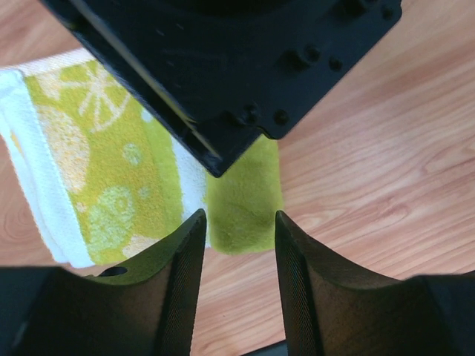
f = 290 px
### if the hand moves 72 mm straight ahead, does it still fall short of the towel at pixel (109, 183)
No.

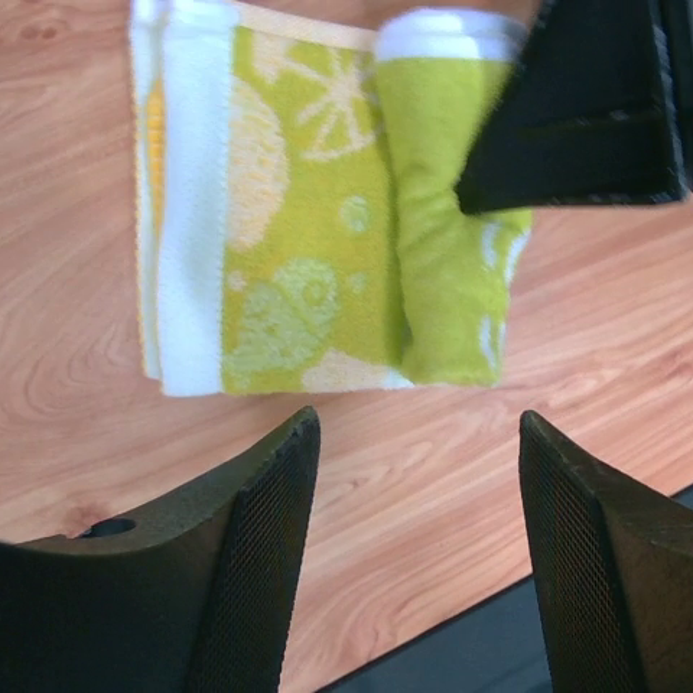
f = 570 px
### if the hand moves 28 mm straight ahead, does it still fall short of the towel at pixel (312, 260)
Yes.

